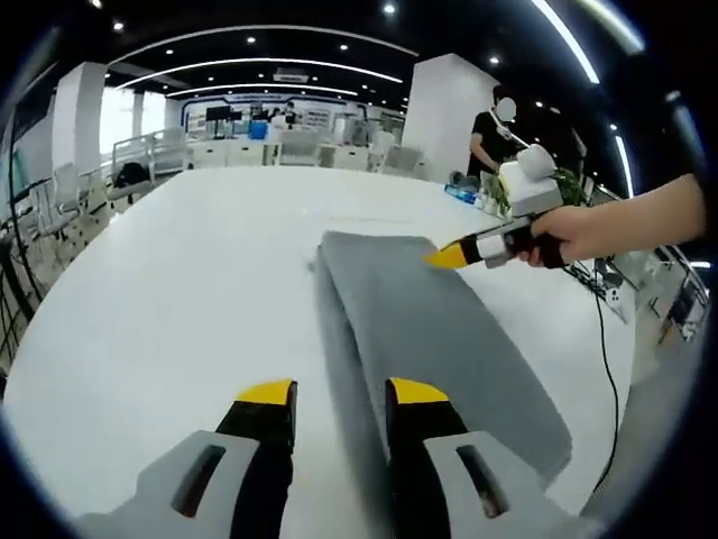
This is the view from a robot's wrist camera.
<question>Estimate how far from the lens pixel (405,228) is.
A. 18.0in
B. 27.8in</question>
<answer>A</answer>
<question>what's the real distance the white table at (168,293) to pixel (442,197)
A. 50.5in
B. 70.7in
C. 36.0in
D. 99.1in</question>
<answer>C</answer>
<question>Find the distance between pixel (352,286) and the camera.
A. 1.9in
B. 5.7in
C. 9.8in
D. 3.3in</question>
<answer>C</answer>
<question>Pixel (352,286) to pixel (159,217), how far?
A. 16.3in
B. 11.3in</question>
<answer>A</answer>
